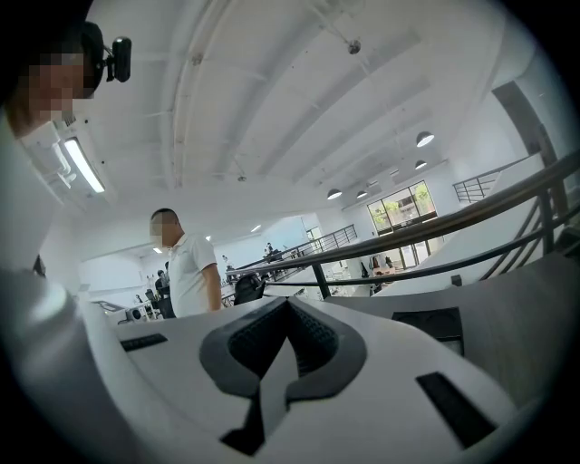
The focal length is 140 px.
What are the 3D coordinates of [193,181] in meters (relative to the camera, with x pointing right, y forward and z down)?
(-2.790, 3.495, -1.525)

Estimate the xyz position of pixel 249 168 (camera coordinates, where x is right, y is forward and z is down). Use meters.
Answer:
(-1.288, 4.372, -2.222)

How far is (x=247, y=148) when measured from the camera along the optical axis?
3482 millimetres

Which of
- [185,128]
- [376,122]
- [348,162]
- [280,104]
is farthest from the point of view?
[348,162]

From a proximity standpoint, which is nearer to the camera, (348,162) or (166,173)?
(166,173)

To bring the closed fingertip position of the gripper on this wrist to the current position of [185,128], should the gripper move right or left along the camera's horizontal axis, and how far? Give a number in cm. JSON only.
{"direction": "left", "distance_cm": 186.8}

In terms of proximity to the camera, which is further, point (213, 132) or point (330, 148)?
point (330, 148)

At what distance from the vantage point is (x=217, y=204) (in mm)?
4065

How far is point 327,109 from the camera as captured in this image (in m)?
2.701

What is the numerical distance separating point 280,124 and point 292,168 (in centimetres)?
219.7

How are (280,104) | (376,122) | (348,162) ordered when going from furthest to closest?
(348,162) > (376,122) > (280,104)

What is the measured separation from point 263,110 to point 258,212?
328.4 centimetres

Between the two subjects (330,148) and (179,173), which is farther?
(330,148)

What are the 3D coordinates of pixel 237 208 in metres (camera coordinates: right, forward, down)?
(-1.684, 4.504, -0.818)

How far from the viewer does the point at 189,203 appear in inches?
137.87

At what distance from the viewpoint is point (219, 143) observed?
2.808 metres

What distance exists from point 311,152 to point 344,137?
1321 millimetres

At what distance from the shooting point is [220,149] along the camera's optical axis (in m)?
2.987

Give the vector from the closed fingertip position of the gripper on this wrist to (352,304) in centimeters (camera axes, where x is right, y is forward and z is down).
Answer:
(35.4, 53.1, 32.8)

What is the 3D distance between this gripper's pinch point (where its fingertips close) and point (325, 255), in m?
0.876

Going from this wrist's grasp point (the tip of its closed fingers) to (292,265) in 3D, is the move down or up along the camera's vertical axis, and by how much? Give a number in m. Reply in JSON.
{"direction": "down", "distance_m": 0.250}

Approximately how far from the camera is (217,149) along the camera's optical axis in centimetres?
298.3

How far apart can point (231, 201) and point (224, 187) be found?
545 mm

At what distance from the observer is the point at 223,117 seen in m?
2.195

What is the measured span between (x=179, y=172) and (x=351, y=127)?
17.084 feet

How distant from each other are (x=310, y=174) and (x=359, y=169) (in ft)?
8.924

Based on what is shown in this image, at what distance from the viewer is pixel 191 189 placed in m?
3.544
